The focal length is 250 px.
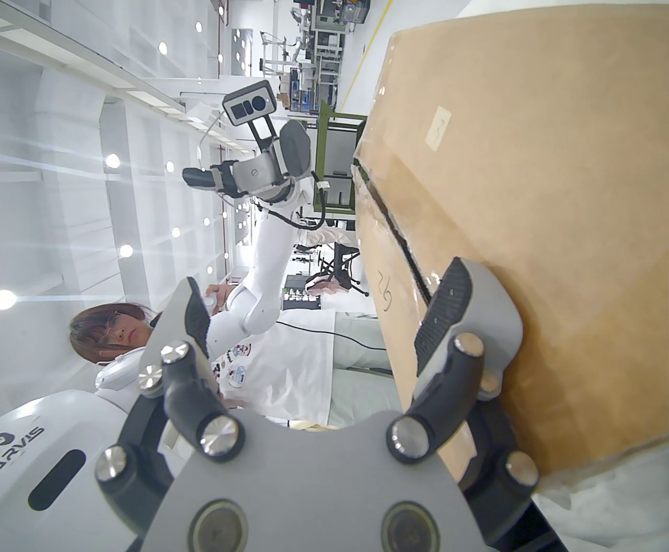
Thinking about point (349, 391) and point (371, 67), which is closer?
point (349, 391)

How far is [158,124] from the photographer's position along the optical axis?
4.79 meters

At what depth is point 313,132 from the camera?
1816mm

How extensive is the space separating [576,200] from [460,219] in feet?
0.17

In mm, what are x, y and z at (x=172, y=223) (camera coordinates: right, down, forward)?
(-3291, -913, 5403)

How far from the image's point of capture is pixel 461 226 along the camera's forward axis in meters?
0.11

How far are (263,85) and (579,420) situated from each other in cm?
39.9

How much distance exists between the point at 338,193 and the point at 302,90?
16.391 feet

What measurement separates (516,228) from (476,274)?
0.86 inches

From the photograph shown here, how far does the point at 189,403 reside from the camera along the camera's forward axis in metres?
0.06

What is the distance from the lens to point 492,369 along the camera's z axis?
0.07 m

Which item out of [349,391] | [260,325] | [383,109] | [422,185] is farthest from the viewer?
[349,391]

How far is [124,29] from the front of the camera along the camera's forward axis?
11.071 feet

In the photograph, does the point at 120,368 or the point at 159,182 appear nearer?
the point at 120,368

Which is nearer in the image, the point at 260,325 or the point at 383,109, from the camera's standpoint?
the point at 383,109

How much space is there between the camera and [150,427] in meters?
0.07

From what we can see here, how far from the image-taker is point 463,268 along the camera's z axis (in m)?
0.09

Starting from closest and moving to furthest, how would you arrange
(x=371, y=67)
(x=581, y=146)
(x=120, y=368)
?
(x=581, y=146), (x=120, y=368), (x=371, y=67)

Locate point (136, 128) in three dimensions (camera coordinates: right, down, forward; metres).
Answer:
(-3.304, -2.439, 4.272)

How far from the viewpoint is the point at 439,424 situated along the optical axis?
0.06 metres

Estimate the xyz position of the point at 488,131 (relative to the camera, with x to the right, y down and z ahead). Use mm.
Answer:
(70, -56, 99)

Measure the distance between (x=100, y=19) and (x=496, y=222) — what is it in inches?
208.55

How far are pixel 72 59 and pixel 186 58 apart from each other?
3.00 metres
